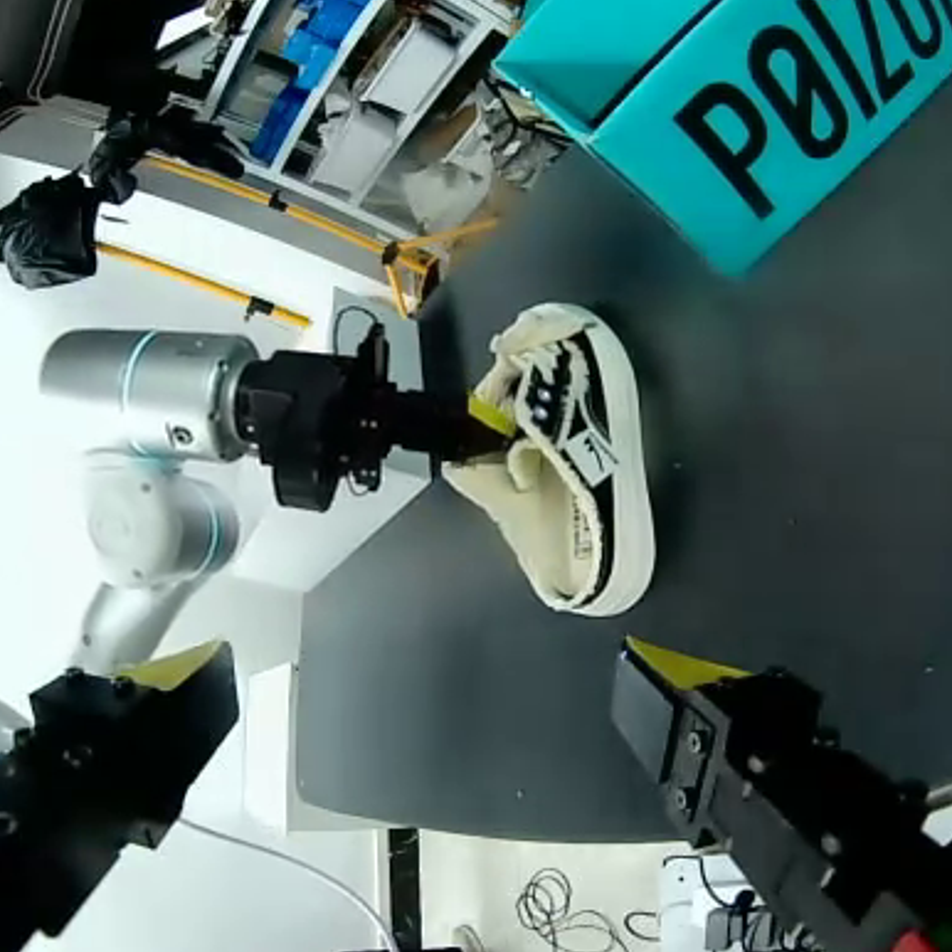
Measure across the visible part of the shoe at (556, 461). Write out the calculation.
Actual span ≈ 14.0 cm
Edges: (445, 475), (641, 452)
Span in the image = sqrt((641 - 445)^2 + (475 - 452)^2) = 197 px
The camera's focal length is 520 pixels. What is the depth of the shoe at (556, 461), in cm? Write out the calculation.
Distance = focal length * actual span / span in the image = 520 * 14.0 / 197 = 37.0 cm
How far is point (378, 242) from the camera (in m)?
2.33
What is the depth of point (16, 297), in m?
1.44
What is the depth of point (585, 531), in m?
0.34
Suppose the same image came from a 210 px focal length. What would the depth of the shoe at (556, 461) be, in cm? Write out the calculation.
Distance = focal length * actual span / span in the image = 210 * 14.0 / 197 = 14.9 cm
